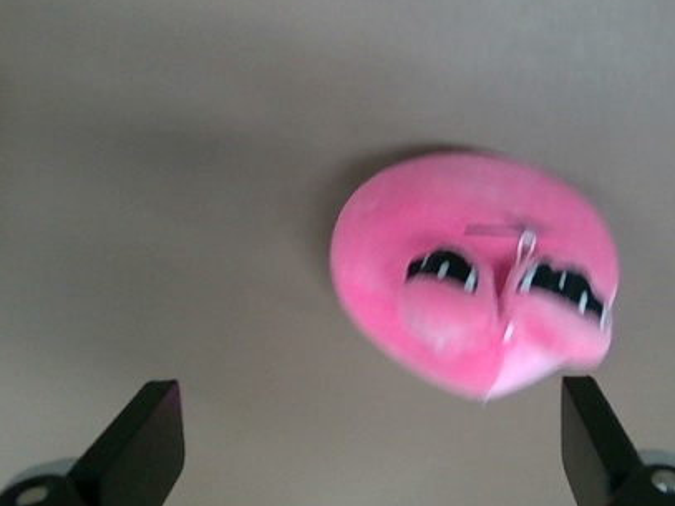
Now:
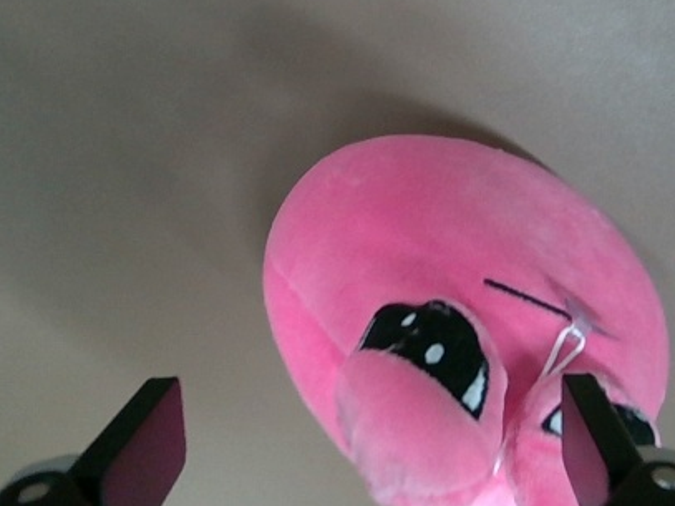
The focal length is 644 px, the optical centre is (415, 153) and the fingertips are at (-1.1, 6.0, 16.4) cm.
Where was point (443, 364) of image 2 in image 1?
[449, 272]
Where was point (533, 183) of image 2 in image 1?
[478, 164]
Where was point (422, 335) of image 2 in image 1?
[433, 265]
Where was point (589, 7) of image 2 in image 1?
[479, 41]
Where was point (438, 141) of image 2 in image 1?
[413, 161]
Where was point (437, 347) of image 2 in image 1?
[444, 264]
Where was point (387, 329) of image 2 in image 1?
[414, 269]
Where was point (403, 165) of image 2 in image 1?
[396, 183]
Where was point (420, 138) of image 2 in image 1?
[402, 163]
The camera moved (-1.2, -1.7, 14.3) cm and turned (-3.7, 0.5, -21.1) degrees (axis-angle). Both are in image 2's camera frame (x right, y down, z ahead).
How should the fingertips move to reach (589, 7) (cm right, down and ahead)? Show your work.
In image 1: (479, 41)
Lens distortion: small
With the camera's turn undone = (479, 41) rotated by (3.7, -0.5, 21.1) degrees = (518, 29)
Shift in x = 518 - 589 = -71 px
Pixels from centre = 518 - 415 = 103 px
Depth = (focal length * move right - pixels from centre * move ahead) / shift = (644 * (-1.2) - 103 * 14.3) / (-71) = (-772.8 - 1472.9) / (-71) = -2245.7 / (-71) = 31.6 cm
Right of the camera = (x - centre x) * depth / focal length = (589 - 415) * 31.6 / 644 = 8.5 cm
Down from the camera = (y - centre y) * depth / focal length = (7 - 153) * 31.6 / 644 = -7.2 cm
From the fingertips = (right, down, depth) - fingertips = (8.5, -7.2, 31.6) - (-1.1, 6.0, 16.4) = (9.6, -13.2, 15.2) cm
Between the fingers? no
